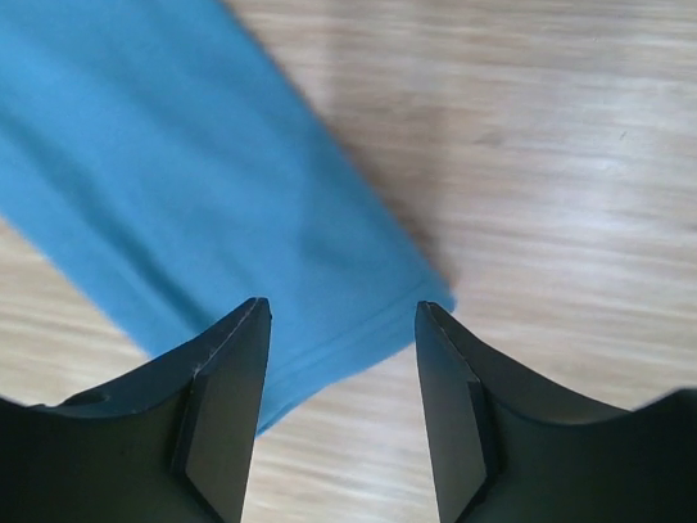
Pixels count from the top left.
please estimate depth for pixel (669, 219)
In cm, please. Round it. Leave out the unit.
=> 18
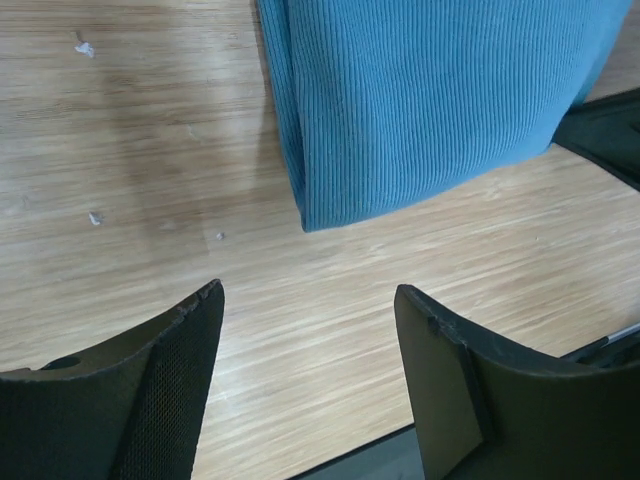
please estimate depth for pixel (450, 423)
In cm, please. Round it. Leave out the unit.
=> 9
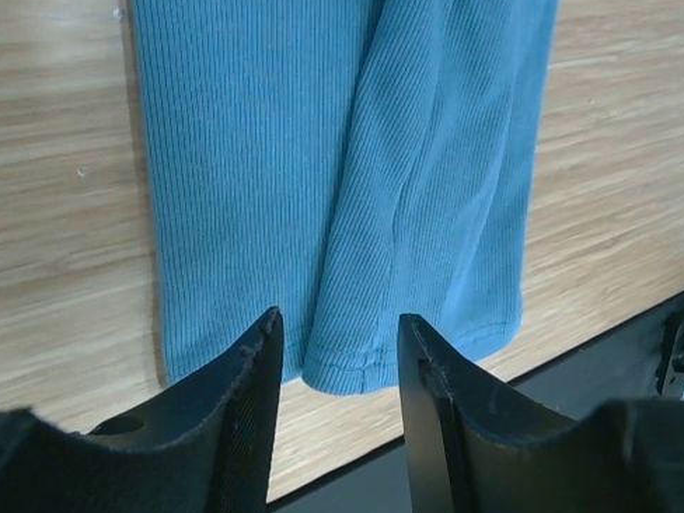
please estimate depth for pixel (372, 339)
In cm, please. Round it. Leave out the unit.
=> 20
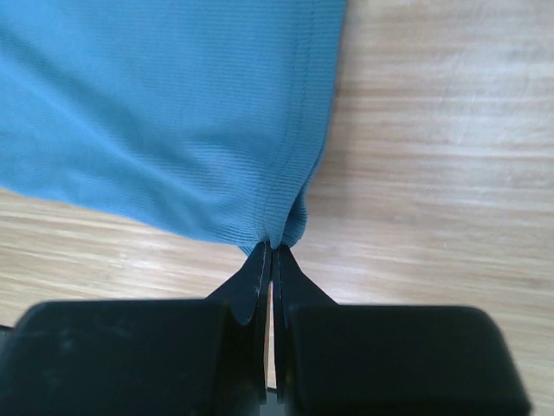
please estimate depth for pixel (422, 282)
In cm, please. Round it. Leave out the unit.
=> 17
